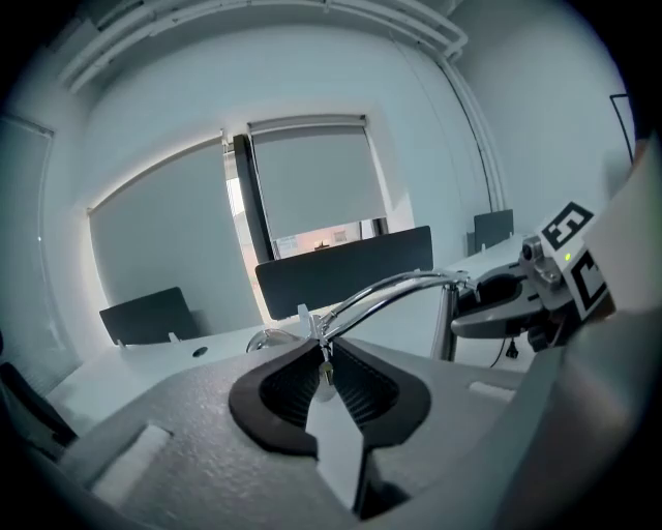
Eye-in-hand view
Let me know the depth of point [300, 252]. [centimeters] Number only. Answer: 114.8
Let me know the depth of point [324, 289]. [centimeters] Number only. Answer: 61.3
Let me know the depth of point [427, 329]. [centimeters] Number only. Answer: 38.1
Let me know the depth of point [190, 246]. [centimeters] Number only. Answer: 62.6
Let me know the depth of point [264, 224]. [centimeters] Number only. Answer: 78.1
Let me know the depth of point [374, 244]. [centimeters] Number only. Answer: 62.4
